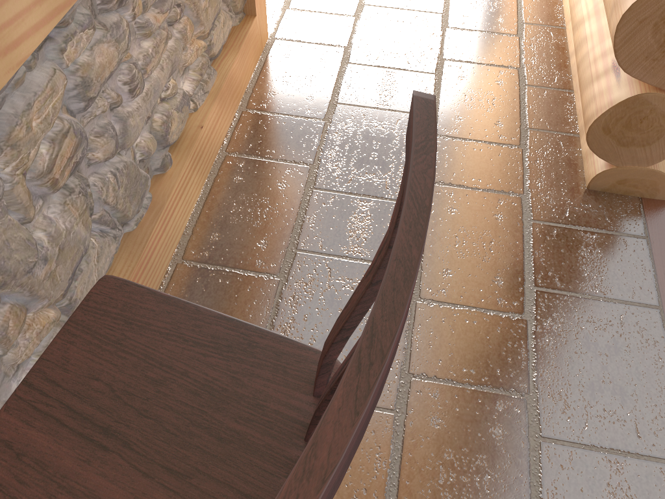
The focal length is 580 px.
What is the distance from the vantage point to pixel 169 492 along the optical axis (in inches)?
27.9

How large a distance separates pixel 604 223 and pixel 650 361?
0.55 m

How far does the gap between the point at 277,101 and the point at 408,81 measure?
0.60m

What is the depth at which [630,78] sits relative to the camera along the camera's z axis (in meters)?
1.93

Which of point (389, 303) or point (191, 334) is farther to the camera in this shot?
point (191, 334)

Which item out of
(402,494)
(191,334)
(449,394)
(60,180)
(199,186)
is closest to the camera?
(191,334)

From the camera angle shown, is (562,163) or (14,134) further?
(562,163)

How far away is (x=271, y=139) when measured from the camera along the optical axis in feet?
7.73

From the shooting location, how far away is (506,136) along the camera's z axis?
2.40 m

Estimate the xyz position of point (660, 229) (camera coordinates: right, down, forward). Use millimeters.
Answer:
(1200, -72, 2105)

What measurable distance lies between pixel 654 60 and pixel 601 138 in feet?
1.06

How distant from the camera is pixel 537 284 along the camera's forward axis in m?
1.95

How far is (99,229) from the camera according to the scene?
1615 millimetres

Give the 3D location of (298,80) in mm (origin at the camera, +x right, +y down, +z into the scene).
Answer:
(-154, -763, 2599)

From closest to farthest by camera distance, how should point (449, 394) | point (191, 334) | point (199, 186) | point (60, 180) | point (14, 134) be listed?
point (191, 334)
point (14, 134)
point (60, 180)
point (449, 394)
point (199, 186)

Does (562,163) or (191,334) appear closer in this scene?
(191,334)

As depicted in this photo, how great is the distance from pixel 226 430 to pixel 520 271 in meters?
1.46

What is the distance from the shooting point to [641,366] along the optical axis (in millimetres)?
1768

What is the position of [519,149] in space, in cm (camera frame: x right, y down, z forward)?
(76, -41, 235)

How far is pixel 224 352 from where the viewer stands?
83cm

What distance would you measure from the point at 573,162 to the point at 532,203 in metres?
0.31

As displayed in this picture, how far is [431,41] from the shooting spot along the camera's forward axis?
9.21 ft

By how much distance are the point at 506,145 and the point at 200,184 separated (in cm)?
124
